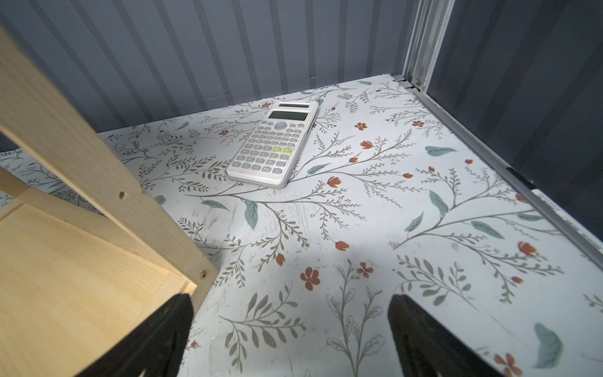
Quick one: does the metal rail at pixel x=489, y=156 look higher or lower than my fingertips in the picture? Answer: In the picture, the metal rail at pixel x=489, y=156 appears higher than the fingertips.
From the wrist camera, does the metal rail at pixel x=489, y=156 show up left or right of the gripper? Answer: Right, that's it.
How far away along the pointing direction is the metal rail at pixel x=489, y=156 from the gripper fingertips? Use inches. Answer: Approx. 6.9 in.
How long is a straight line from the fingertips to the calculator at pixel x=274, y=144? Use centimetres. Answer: 21.8 cm from the fingertips.
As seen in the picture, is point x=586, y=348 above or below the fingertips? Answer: Point x=586, y=348 appears below the fingertips in the picture.
